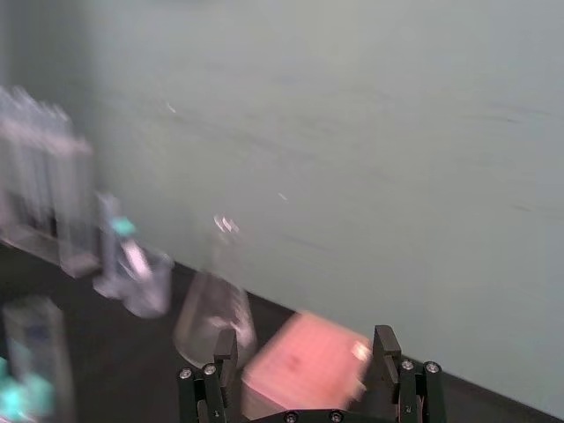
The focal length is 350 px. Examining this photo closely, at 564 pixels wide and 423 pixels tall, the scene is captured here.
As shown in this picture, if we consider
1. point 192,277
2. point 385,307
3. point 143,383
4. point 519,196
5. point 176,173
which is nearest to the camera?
point 143,383

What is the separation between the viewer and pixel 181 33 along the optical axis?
69.1 cm

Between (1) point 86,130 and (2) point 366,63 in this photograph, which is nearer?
(2) point 366,63

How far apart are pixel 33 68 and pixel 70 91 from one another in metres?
0.13

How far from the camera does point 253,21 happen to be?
2.065ft

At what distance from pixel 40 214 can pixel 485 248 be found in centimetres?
72.2

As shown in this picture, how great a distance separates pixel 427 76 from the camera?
55.3 cm

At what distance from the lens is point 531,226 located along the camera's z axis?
56.3 cm

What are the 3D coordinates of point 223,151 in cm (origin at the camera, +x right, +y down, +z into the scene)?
(-13.2, -14.0, 73.7)

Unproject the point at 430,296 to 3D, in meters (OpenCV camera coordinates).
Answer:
(0.279, 0.153, 0.665)

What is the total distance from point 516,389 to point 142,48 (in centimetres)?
102.6

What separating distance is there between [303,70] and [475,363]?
0.65 m

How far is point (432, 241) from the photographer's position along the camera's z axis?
632mm

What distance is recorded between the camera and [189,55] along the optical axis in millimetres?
700

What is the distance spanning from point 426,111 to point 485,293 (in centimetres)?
34.4

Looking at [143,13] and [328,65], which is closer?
[328,65]

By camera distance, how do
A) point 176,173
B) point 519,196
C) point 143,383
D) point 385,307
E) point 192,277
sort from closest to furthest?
point 143,383 < point 192,277 < point 519,196 < point 385,307 < point 176,173

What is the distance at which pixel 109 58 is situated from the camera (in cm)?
78.0

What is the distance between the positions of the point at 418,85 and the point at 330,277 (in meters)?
0.40

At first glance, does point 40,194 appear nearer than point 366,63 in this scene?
Yes

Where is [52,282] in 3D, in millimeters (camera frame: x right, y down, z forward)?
(-292, 82, 431)

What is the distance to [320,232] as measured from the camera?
0.71m

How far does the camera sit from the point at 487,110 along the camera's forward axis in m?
0.54
